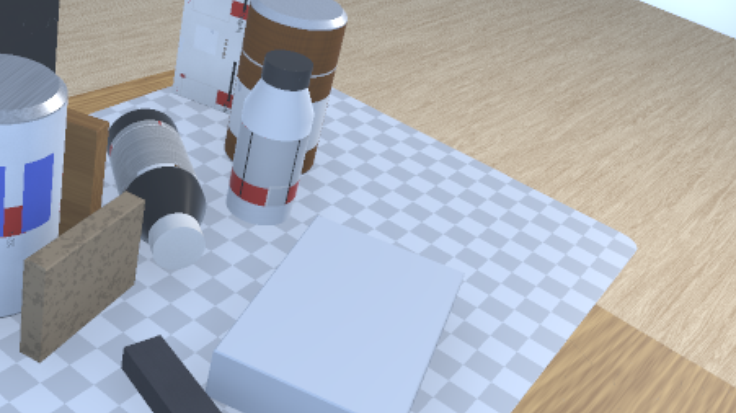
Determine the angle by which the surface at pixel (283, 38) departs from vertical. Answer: About 0 degrees
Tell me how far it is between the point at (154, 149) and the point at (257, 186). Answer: About 6.9 cm
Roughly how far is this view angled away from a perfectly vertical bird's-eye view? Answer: About 58 degrees
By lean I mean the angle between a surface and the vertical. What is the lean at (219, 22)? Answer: About 0 degrees
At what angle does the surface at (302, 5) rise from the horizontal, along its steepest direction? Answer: About 0 degrees
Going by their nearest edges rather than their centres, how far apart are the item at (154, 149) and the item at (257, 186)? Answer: About 2.6 cm
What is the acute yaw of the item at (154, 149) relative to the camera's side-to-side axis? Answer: About 67 degrees
